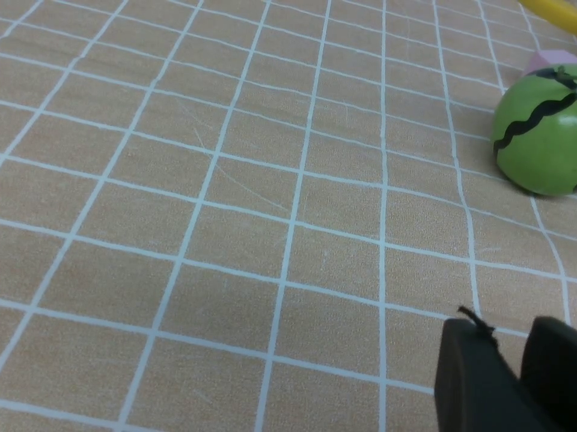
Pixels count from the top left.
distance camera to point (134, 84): 32 cm
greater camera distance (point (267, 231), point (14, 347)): point (267, 231)
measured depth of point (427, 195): 31 cm
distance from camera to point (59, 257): 23 cm
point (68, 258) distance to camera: 23 cm
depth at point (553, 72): 30 cm
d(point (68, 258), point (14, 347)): 4 cm
